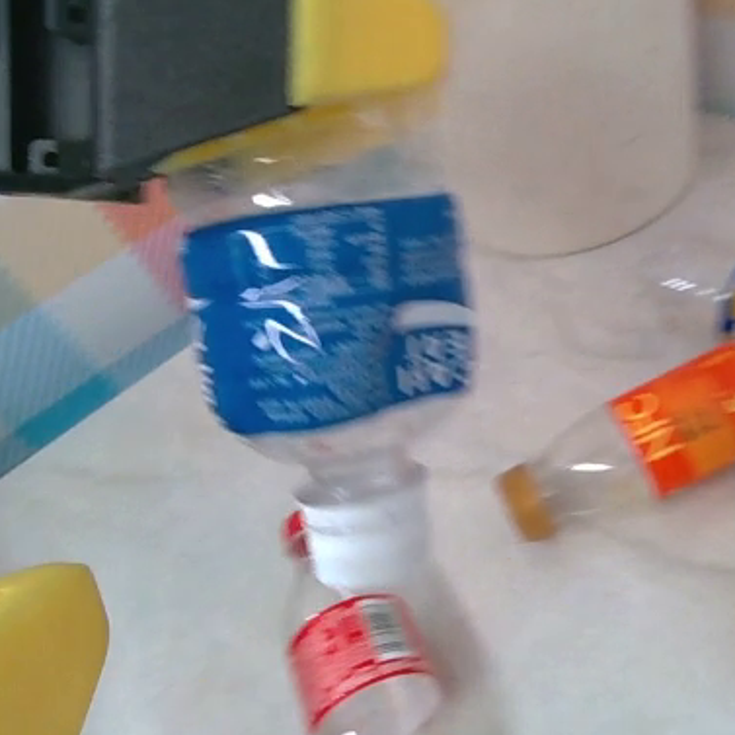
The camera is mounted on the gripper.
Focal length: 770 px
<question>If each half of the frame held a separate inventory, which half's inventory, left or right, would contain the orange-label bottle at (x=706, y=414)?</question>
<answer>Right</answer>
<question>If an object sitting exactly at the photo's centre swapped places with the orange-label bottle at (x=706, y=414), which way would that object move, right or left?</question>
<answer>Right</answer>
